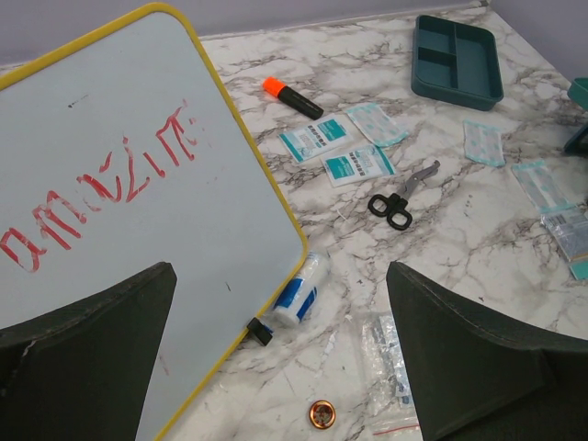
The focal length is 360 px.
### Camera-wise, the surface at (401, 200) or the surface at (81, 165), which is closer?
the surface at (81, 165)

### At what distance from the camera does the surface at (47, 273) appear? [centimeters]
approximately 23.3 centimeters

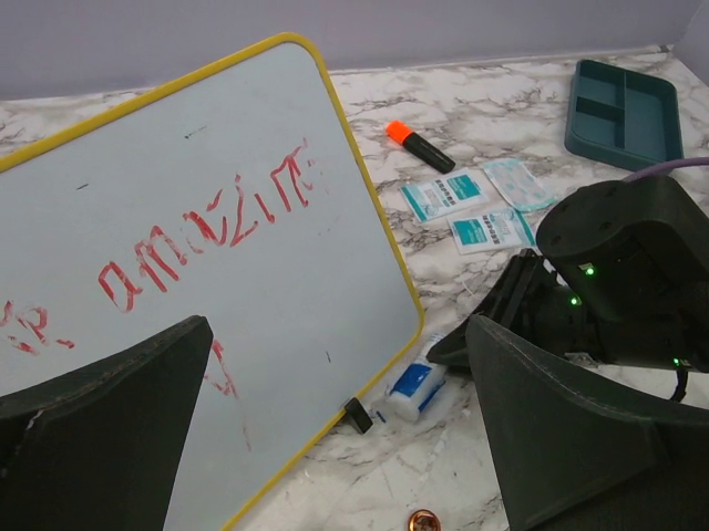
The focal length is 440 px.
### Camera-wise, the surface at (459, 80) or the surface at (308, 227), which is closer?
the surface at (308, 227)

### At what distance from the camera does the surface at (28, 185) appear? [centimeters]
approximately 21.4 centimeters

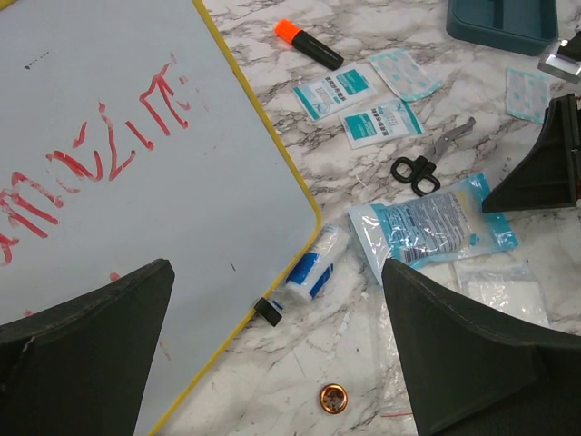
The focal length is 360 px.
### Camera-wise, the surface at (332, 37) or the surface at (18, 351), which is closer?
the surface at (18, 351)

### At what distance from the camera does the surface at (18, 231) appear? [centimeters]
approximately 19.9 centimeters

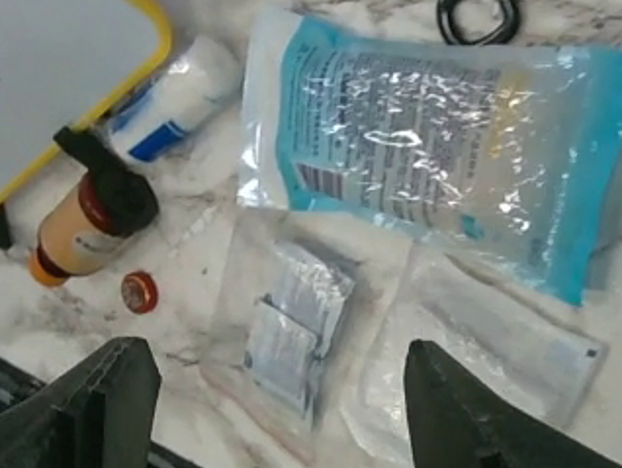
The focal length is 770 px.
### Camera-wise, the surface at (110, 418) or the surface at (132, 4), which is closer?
the surface at (110, 418)

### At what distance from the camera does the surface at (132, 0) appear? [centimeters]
approximately 35.4 centimeters

